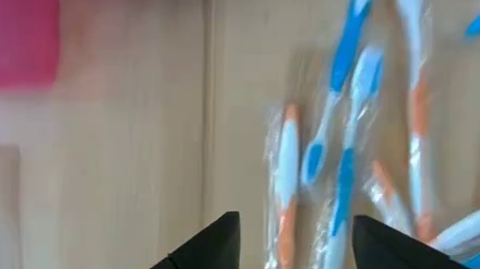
To point the jaws dead-on at the toothbrush seen at (367,77), how much should they move horizontally and vertically in the gripper frame (centimetres)? Leave out the unit. Use signs: + is right and up. (5.5, 3.2)
How far in the gripper's pointing direction does the toothbrush seen at (367,77) lie beyond the fingertips (centimetres)? Leave out the unit. 13.5
